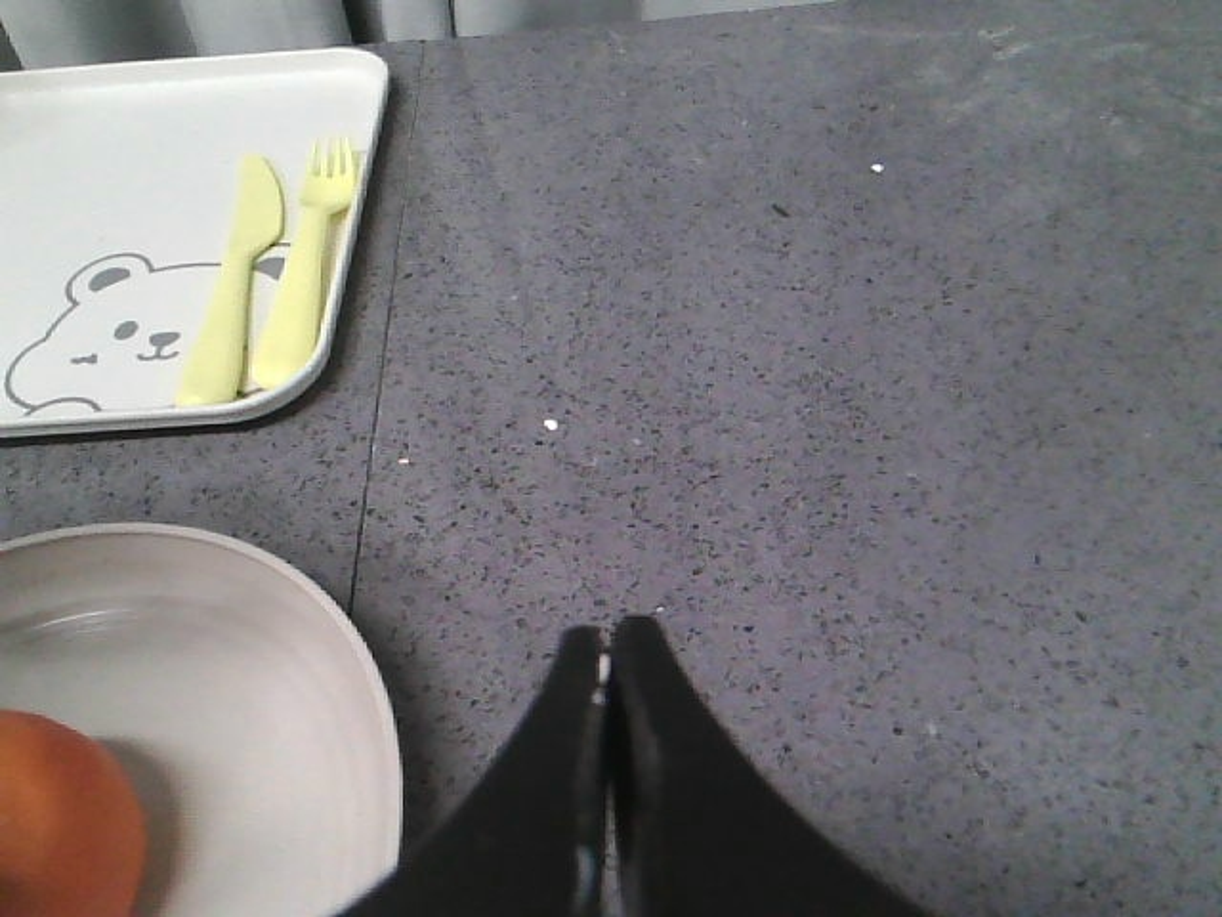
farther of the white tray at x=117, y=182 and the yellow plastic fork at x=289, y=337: The white tray
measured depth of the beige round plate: 0.268 metres
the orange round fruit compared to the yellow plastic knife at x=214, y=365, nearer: The orange round fruit
